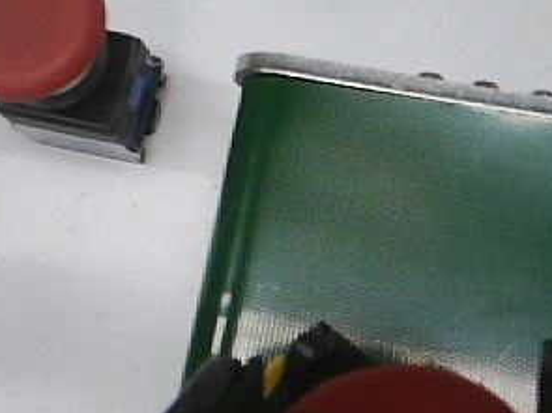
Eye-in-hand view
the surface at [29, 369] distance from lens (centimeters) = 27.7
proximity winner the surface at [105, 219] vs the surface at [403, 120] = surface at [403, 120]
estimated depth of the surface at [463, 367] (centimeters) = 20.1
the surface at [270, 212] vs the surface at [115, 350] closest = surface at [270, 212]
